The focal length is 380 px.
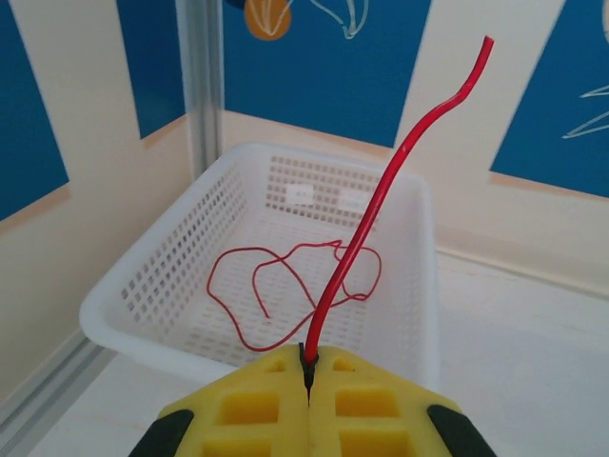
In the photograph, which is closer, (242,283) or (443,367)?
(443,367)

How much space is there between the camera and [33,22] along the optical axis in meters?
0.28

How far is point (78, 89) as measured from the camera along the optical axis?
1.101 ft

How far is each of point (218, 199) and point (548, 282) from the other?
467 mm

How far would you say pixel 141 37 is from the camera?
1.295 ft

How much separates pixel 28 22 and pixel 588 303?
0.66 m

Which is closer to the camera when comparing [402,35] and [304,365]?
[304,365]

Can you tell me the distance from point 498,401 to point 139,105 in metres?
0.49

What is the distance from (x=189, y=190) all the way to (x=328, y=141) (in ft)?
0.69

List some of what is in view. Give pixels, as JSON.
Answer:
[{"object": "red wire", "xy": [381, 195]}]

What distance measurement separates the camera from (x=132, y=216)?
455mm

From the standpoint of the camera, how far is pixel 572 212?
1.537 feet

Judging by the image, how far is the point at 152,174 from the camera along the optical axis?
475 mm

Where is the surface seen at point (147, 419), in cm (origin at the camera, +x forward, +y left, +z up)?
(31.2, 13.2, -16.1)

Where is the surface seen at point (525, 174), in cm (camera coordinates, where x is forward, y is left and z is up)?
(46.1, -27.4, 6.6)

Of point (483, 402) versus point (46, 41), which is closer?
point (46, 41)

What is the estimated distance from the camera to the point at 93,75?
348 millimetres

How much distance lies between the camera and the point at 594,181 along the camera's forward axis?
0.44m
